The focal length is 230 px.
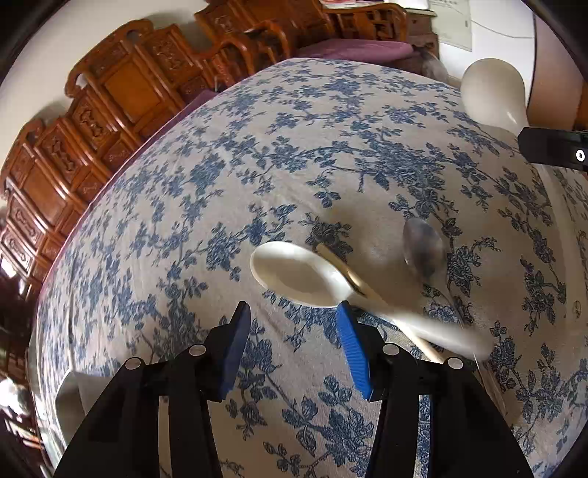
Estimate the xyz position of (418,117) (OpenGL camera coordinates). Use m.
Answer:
(0.137, 0.146, -0.189)

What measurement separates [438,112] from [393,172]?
0.13 metres

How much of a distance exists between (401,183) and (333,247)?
0.08 m

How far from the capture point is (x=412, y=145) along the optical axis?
0.17 metres

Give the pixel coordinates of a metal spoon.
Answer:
(423, 250)

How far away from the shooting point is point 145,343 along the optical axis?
0.518 feet

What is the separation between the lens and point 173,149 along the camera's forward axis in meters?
0.32

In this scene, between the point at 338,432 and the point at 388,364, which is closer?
the point at 388,364

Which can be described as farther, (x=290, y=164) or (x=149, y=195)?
(x=149, y=195)

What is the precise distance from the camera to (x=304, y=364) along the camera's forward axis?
0.392 feet

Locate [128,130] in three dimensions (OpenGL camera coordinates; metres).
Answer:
(-0.768, 0.559, -0.732)

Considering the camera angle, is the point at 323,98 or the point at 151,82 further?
the point at 151,82

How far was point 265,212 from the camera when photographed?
182 millimetres

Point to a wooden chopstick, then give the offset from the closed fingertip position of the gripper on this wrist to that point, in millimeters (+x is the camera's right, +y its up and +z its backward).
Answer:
[349,274], offset (35, 20, -5)

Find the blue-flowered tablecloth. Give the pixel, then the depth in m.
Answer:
(294,166), 0.200 m

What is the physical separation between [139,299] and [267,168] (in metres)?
0.18

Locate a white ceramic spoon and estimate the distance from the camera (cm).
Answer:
[294, 274], 14.0 cm

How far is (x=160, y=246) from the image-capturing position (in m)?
0.21

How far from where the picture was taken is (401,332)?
111 millimetres

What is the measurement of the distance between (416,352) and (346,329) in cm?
4.8

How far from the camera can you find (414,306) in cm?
11.5
